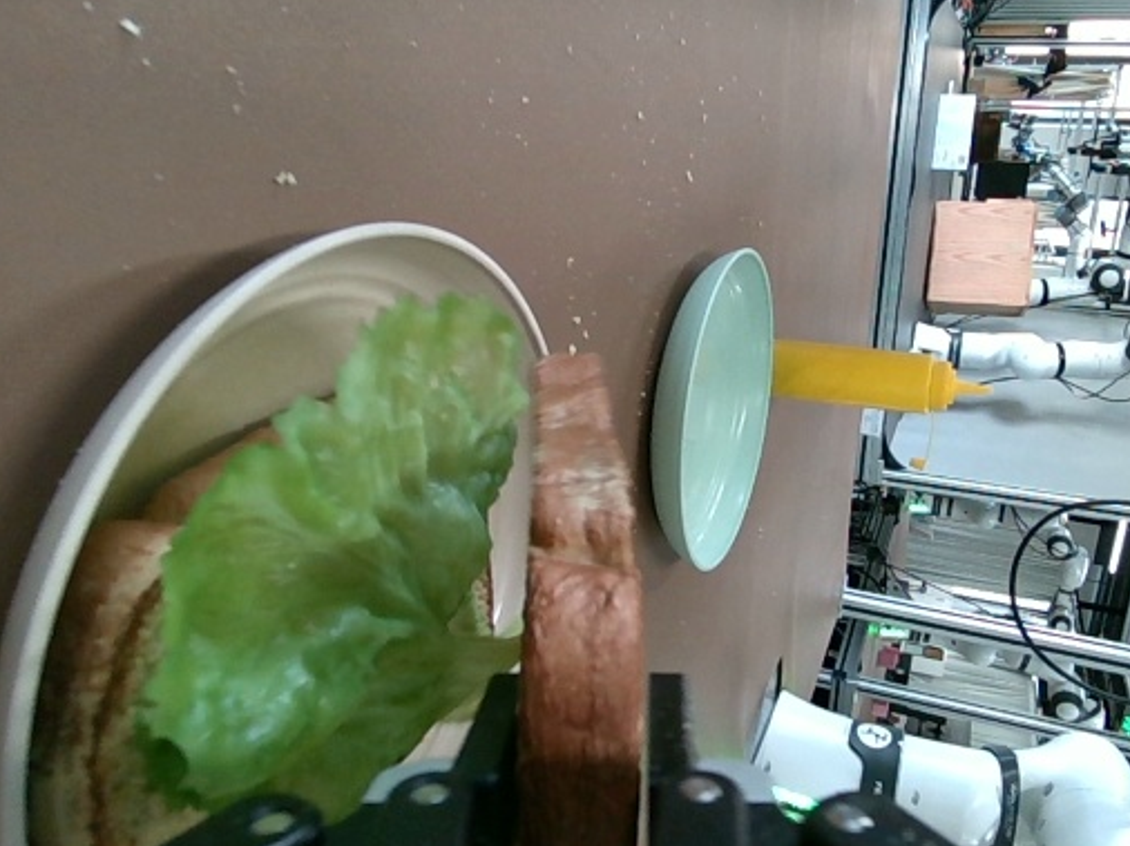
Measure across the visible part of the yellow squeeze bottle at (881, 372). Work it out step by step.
Real size ≈ 4.4 cm
Endpoints: (878, 406), (884, 351)
Size in the image = sqrt((884 - 878)^2 + (406 - 351)^2) = 55 px
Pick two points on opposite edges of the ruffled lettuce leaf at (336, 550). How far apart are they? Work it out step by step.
Real size ≈ 5.8 cm
Endpoints: (177, 537), (486, 564)
Size in the image = sqrt((486 - 177)^2 + (564 - 537)^2) = 310 px
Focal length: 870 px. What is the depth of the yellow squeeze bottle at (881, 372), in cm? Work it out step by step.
Depth = focal length * real size / size in the image = 870 * 4.4 / 55 = 69.6 cm
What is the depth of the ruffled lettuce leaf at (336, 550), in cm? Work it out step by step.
Depth = focal length * real size / size in the image = 870 * 5.8 / 310 = 16.3 cm
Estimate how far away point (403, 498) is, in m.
0.171
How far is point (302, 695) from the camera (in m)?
0.152
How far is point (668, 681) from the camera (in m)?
0.157
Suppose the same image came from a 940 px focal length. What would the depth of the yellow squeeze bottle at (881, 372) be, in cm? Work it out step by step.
Depth = focal length * real size / size in the image = 940 * 4.4 / 55 = 75.2 cm
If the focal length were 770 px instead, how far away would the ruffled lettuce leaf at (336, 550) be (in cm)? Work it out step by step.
Depth = focal length * real size / size in the image = 770 * 5.8 / 310 = 14.4 cm
